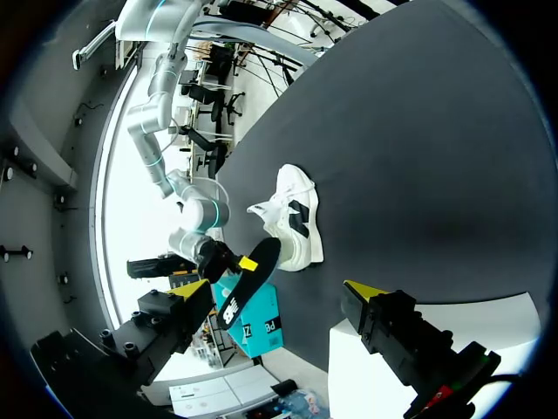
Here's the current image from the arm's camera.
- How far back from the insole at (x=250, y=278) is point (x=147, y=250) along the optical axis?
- 2258 millimeters.
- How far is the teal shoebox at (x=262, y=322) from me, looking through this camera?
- 608 millimeters.
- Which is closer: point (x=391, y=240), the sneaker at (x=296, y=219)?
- Point (x=391, y=240).
